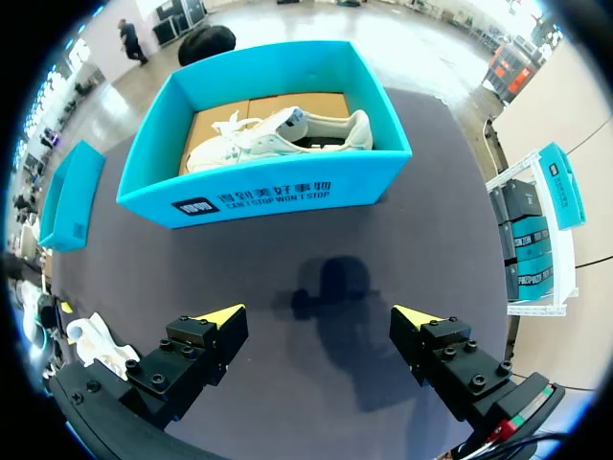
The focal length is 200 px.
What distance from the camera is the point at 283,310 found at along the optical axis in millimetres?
279

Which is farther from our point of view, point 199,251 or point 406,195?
point 406,195

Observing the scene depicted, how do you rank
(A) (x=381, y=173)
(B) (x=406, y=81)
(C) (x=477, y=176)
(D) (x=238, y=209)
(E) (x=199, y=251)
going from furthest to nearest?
(B) (x=406, y=81)
(C) (x=477, y=176)
(E) (x=199, y=251)
(D) (x=238, y=209)
(A) (x=381, y=173)

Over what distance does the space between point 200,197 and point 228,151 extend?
0.074 m

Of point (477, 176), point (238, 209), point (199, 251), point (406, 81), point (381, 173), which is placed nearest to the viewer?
point (381, 173)

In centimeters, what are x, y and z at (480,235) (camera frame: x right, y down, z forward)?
(33.2, -0.1, 32.2)

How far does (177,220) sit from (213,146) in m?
0.130

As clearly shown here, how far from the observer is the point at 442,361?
54 mm

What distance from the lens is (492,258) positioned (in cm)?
31.3

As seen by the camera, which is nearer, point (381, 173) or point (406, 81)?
point (381, 173)

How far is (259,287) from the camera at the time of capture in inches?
11.21

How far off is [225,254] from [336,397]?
294 mm

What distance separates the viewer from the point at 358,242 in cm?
30.6

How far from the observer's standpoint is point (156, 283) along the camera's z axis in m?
0.273

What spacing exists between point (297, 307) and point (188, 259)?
0.656 feet

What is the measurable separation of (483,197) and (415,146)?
0.201m

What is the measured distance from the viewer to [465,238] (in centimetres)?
31.8

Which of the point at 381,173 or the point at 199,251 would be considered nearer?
the point at 381,173

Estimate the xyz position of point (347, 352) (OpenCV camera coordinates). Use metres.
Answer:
(0.041, 0.177, 0.269)

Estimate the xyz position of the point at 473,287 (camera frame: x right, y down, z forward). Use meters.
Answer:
(0.297, 0.101, 0.298)

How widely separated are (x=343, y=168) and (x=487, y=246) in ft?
1.183

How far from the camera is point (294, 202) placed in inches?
10.77

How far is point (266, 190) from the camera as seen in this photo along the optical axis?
0.739ft
